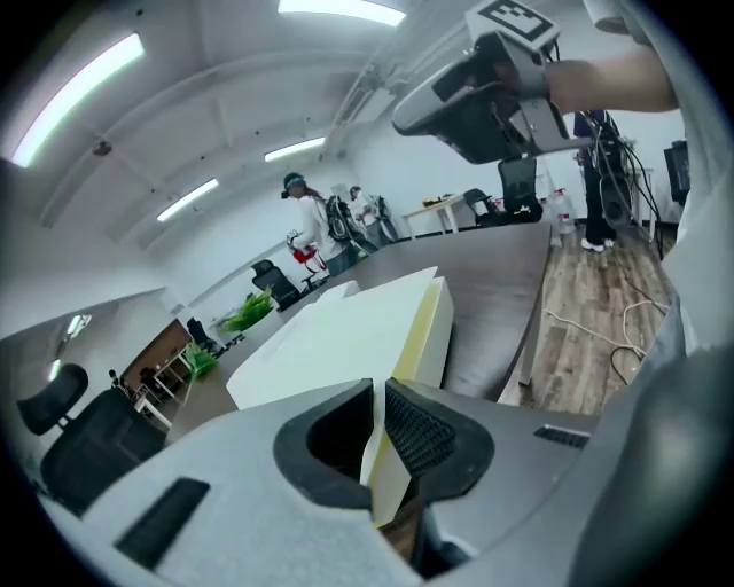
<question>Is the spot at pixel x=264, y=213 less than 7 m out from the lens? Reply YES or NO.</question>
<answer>YES</answer>
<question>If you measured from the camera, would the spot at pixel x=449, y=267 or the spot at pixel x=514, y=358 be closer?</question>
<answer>the spot at pixel x=514, y=358</answer>
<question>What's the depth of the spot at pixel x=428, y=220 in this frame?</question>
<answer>approximately 3.809 m</answer>
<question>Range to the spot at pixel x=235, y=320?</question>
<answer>approximately 0.327 m</answer>
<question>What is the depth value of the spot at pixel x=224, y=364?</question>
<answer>approximately 0.504 m</answer>
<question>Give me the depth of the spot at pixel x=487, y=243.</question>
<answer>approximately 0.446 m</answer>
